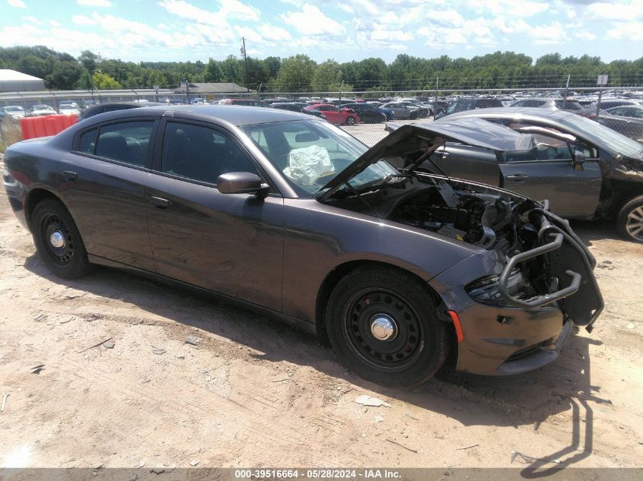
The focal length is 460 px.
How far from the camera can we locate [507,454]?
241 cm

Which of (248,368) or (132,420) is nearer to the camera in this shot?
(132,420)

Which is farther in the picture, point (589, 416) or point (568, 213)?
point (568, 213)

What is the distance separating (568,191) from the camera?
18.9 feet

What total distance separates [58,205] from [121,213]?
3.24 ft

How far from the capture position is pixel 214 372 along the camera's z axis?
10.3 feet

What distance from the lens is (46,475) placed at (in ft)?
7.51

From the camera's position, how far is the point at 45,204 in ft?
14.7

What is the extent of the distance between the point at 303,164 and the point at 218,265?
1.01 meters

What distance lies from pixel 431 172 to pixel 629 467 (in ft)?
8.44

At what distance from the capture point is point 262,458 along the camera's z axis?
240 centimetres

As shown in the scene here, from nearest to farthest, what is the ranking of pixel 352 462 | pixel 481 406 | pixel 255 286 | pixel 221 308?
pixel 352 462
pixel 481 406
pixel 255 286
pixel 221 308

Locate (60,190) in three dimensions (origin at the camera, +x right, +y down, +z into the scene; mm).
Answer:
(-2415, -465, 4234)

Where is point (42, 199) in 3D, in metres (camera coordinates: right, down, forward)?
(-2.77, -0.41, 4.55)

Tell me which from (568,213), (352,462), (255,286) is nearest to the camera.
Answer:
(352,462)

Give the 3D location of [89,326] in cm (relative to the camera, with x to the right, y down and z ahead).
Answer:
(-191, 71, 376)

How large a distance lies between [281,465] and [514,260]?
5.36 feet

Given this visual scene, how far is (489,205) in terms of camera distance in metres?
3.25

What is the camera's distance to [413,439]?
252 centimetres

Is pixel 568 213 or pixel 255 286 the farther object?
pixel 568 213

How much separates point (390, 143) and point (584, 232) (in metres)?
4.65

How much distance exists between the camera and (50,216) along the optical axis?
452cm

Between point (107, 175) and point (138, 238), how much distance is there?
63 cm
